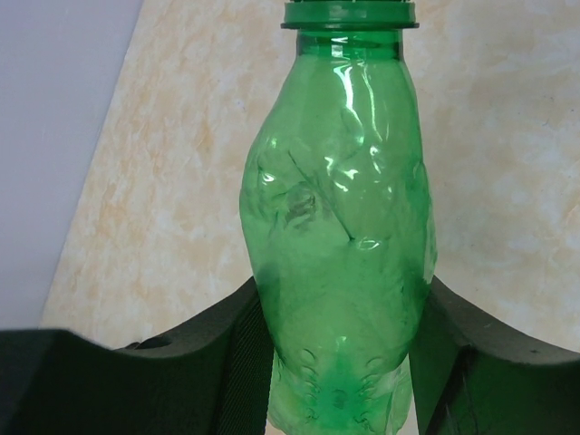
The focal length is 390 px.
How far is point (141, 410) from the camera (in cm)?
4.6
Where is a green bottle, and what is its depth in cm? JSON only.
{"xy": [336, 199], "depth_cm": 9.1}
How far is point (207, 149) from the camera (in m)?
0.45
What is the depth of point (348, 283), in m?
0.10
